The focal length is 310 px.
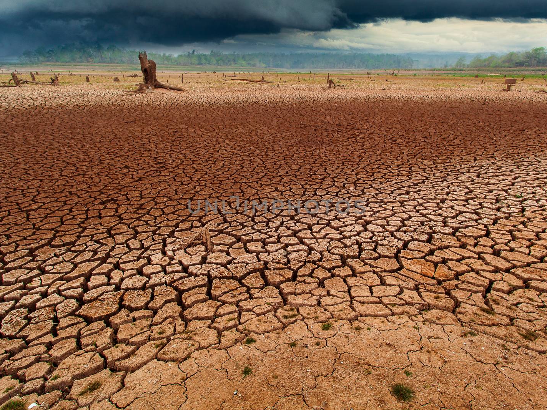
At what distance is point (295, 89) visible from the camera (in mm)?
22068

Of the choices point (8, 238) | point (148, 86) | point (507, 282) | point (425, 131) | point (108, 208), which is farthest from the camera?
point (148, 86)

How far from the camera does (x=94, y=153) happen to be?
7432mm

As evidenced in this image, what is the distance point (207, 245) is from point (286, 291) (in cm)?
122

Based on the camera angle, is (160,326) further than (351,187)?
No

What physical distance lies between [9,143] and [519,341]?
10920mm

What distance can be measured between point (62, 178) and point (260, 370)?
5.71m

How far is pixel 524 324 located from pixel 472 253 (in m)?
1.17

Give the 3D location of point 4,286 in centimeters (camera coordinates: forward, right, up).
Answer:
(332, -289, -88)

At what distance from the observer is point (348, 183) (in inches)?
238

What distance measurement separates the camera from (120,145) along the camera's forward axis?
8078mm

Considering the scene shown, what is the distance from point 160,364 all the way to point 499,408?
251 cm

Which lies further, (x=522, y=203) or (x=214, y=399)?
(x=522, y=203)

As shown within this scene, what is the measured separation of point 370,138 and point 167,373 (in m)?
8.42

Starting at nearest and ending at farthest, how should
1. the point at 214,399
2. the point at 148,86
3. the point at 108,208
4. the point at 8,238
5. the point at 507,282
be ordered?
the point at 214,399, the point at 507,282, the point at 8,238, the point at 108,208, the point at 148,86

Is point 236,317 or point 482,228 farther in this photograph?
point 482,228

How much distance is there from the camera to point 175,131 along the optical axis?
31.5ft

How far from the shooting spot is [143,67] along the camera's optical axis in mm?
18186

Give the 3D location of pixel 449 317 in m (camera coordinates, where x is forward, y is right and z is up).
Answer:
(2.95, 1.70, -1.08)

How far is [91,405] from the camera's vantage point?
2174mm

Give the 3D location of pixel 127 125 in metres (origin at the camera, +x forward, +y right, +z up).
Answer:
(10.27, -4.89, 2.67)

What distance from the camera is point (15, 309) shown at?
119 inches

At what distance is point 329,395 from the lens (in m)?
2.24
